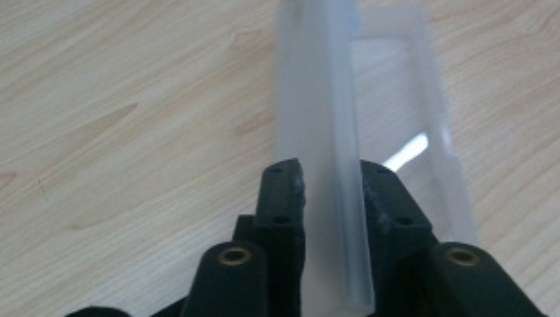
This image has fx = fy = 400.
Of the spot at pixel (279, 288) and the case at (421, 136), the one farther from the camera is the case at (421, 136).
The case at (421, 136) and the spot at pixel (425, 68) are 0.044 meters apart.
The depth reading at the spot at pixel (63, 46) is 0.257 meters.
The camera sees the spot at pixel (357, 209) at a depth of 0.090 meters.
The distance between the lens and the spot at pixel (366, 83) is 0.210 meters.
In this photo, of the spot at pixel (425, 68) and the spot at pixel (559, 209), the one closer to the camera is the spot at pixel (559, 209).
